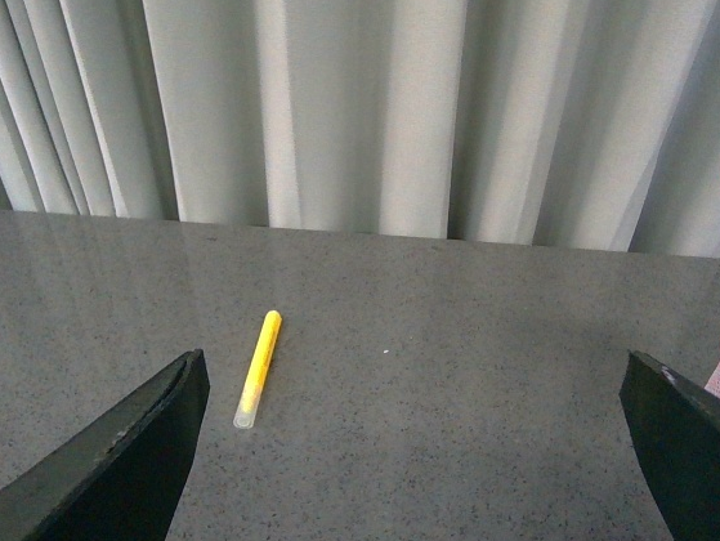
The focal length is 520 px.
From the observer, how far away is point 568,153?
63.3 centimetres

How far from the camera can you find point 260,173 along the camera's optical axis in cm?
68.4

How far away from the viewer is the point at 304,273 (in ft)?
1.951

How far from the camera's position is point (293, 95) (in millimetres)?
569

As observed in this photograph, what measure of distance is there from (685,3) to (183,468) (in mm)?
610

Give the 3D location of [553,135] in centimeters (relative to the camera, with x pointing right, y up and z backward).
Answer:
(22.7, 15.8, -59.9)

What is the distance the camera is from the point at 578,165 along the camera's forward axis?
636 millimetres

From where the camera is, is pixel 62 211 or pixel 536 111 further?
pixel 62 211

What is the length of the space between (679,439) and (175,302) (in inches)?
20.34

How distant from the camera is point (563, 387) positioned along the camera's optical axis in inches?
17.73

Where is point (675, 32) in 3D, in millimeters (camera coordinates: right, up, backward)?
(318, 240, -508)

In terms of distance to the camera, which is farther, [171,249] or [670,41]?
[171,249]

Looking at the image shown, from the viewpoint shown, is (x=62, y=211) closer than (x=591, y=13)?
No

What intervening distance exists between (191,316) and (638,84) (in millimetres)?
534

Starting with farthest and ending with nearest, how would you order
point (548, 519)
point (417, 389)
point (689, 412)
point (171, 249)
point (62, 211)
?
point (62, 211) → point (171, 249) → point (417, 389) → point (548, 519) → point (689, 412)

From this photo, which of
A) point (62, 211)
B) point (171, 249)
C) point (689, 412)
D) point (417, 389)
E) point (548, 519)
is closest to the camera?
point (689, 412)

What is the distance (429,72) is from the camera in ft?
1.830

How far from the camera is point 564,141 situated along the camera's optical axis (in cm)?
62.1

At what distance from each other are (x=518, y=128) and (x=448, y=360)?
29.0cm

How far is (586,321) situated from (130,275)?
0.500 m

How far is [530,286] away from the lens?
59.0 centimetres

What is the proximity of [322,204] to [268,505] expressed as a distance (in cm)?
40.4

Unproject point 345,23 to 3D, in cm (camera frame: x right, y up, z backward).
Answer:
(-1.6, 26.9, -55.4)
